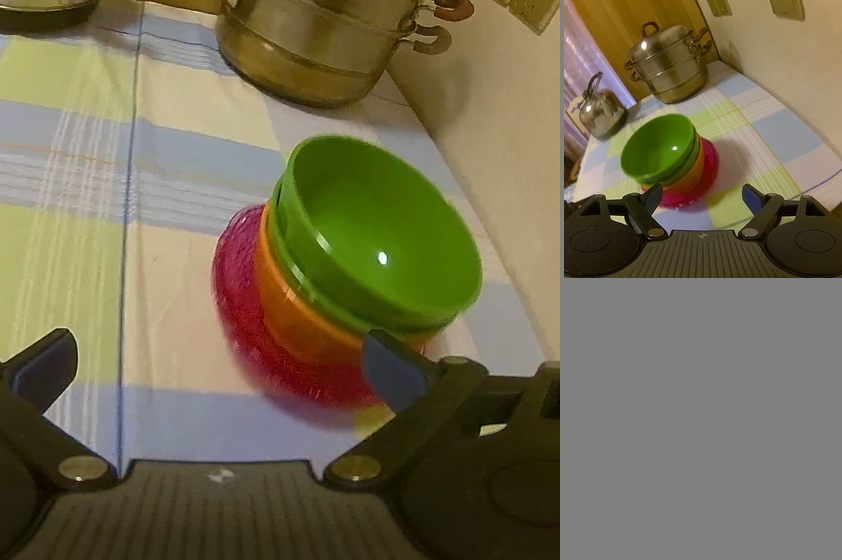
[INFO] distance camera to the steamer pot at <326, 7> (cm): 48.9
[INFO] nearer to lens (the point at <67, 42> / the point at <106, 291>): point at <106, 291>
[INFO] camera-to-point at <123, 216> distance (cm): 38.1
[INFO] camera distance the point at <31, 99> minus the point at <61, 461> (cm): 35.4
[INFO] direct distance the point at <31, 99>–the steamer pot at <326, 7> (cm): 36.0
